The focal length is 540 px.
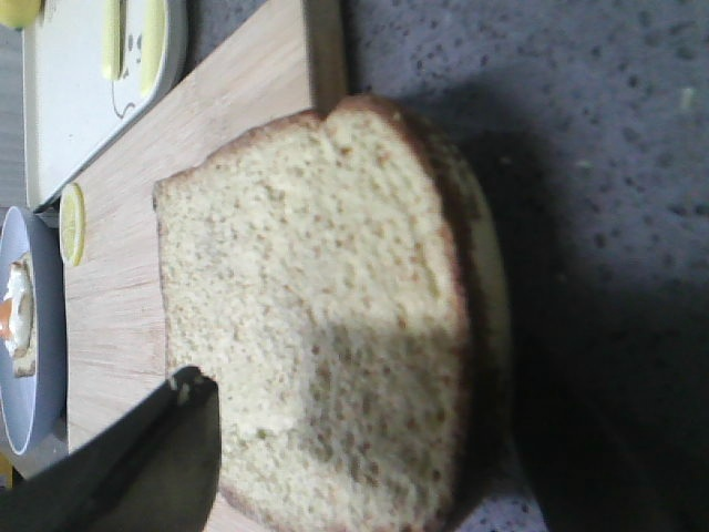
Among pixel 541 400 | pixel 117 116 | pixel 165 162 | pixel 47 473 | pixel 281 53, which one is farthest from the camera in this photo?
pixel 117 116

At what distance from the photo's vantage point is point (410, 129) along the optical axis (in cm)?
11.7

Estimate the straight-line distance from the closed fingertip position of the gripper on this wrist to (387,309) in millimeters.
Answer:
21

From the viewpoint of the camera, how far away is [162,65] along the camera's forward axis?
269mm

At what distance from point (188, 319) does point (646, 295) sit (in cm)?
14.5

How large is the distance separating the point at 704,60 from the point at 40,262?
45.9cm

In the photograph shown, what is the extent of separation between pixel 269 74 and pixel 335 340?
10.2 cm

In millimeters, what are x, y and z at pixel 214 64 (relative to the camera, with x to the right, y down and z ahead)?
(-55, -76, 221)

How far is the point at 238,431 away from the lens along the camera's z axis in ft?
0.542

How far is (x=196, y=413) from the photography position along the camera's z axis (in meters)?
0.106

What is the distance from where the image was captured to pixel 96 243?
0.347m

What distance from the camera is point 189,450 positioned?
0.103 m

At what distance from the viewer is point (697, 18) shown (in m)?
0.105

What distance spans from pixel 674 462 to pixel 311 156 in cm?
10.0

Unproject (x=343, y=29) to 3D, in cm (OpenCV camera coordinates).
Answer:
(-0.2, -7.5, 18.4)

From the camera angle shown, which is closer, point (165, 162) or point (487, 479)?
point (487, 479)

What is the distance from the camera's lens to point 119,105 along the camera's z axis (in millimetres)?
357

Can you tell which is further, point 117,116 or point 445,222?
point 117,116

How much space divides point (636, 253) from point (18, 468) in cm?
75.1

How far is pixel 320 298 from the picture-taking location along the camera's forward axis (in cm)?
13.7

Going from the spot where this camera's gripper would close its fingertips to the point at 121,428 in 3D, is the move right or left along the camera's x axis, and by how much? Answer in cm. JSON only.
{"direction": "left", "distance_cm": 4.1}

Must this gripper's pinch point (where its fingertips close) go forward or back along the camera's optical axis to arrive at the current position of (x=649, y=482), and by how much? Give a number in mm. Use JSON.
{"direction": "back", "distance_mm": 46}

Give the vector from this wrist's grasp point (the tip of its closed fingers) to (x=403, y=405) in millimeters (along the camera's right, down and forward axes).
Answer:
(8, 1, 1)

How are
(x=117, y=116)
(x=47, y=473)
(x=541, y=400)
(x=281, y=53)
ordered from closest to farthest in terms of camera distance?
(x=47, y=473) < (x=541, y=400) < (x=281, y=53) < (x=117, y=116)

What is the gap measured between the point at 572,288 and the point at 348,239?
0.052 m

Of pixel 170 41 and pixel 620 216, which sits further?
pixel 170 41

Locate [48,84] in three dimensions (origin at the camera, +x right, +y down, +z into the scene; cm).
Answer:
(-28.8, -16.0, 52.4)
